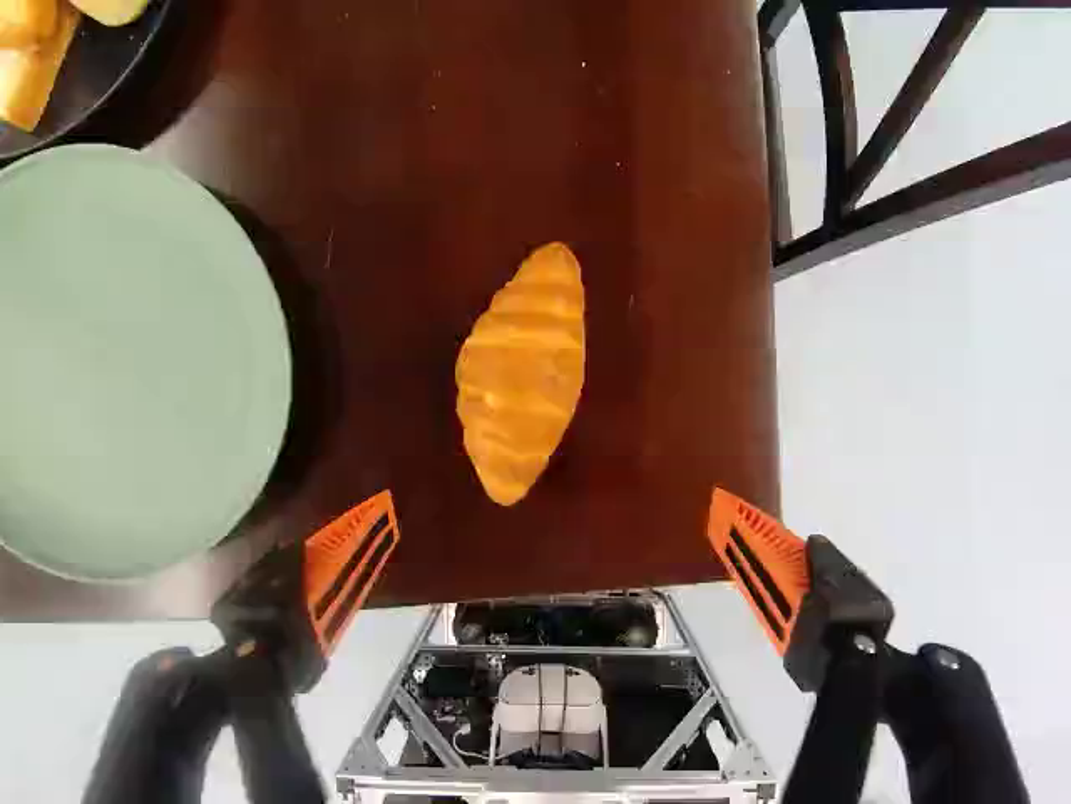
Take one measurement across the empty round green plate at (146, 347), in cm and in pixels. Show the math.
Physical size ≈ 24.1 cm
Endpoints: (146, 156), (146, 575)
Size in pixels = 575 - 156 = 419 px
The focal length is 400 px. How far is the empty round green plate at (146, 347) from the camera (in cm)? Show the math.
Depth = focal length · physical size / size in pixels = 400 · 24.1 / 419 = 23.0 cm
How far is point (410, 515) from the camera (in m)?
0.24
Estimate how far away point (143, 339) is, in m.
0.22
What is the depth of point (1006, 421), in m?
0.95
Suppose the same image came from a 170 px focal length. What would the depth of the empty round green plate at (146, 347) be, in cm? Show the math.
Depth = focal length · physical size / size in pixels = 170 · 24.1 / 419 = 9.8 cm
